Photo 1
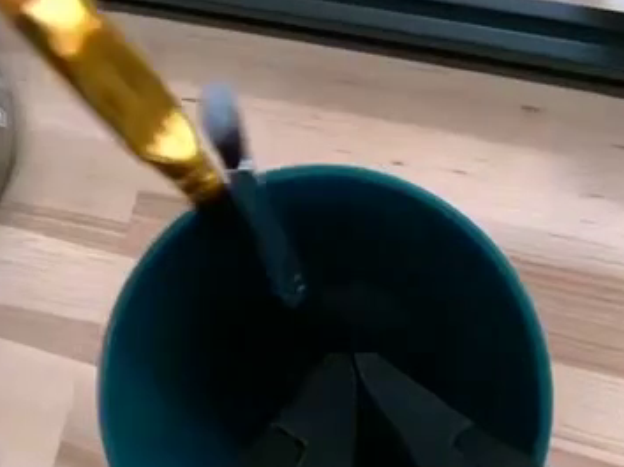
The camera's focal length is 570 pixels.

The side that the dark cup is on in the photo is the left.
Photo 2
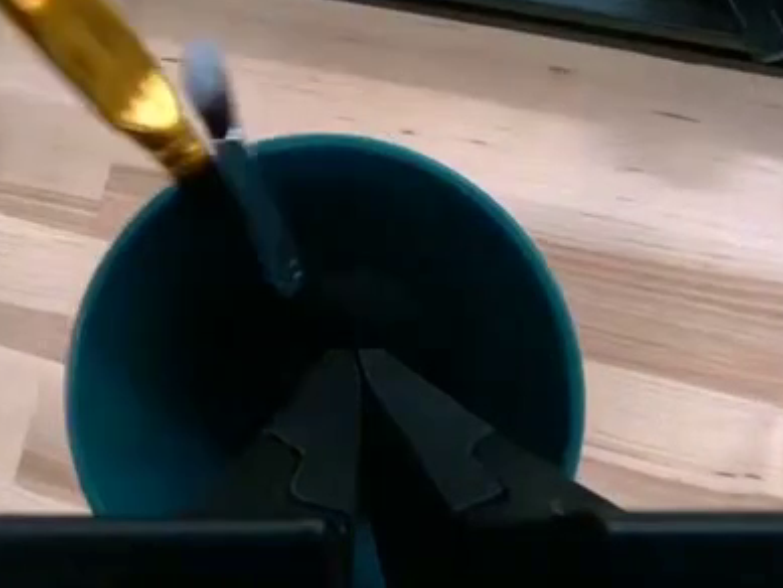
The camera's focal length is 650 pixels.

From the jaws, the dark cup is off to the left as seen in the photo.
